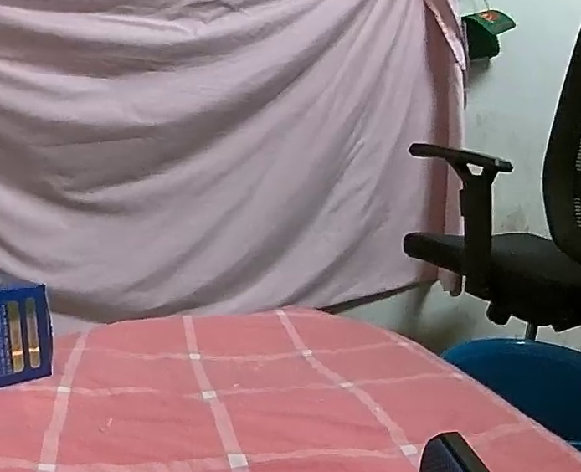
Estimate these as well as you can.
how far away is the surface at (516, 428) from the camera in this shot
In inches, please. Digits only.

12.0

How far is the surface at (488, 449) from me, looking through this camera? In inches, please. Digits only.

10.9

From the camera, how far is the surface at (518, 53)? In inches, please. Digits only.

58.0

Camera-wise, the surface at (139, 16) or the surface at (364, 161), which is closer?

surface at (139, 16)

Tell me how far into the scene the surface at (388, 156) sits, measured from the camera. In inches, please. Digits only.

54.6

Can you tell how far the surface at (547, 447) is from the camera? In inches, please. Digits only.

11.0

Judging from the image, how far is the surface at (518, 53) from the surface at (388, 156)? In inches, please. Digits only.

24.1

